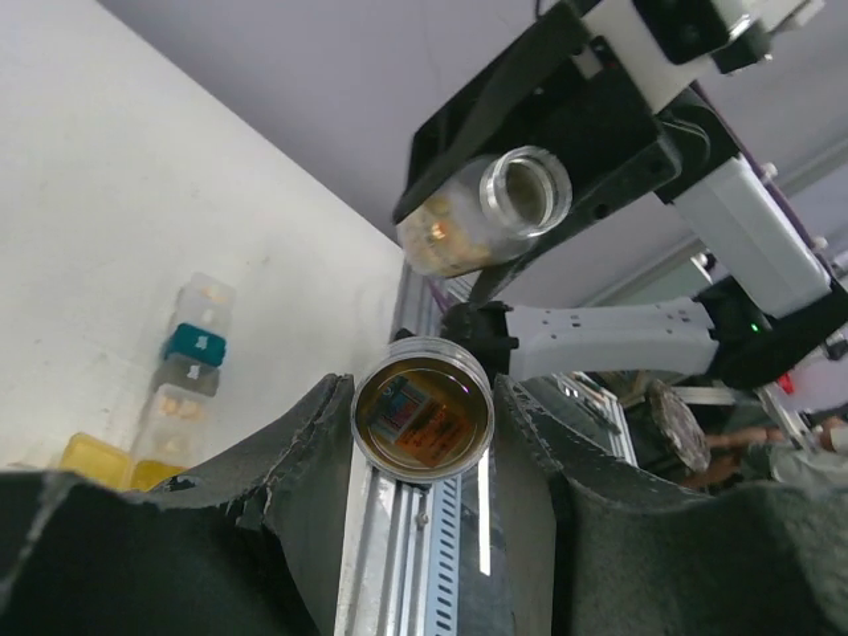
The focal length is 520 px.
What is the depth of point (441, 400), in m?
0.141
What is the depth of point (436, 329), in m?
0.704
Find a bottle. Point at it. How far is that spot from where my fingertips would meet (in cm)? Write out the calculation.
Where the fingertips would meet: pixel (424, 386), depth ≈ 14.9 cm
Bottle: pixel (498, 204), depth ≈ 20.9 cm
Forward = object depth - fingertip depth = 20.9 - 14.9 = 6.0 cm
Right of the fingertips ≈ 3.0 cm
Down from the fingertips ≈ -6.6 cm
Total distance = √(forward² + right² + down²) = √(6.0² + 3.0² + (-6.6)²) = 9.4 cm
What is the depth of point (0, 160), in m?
0.392
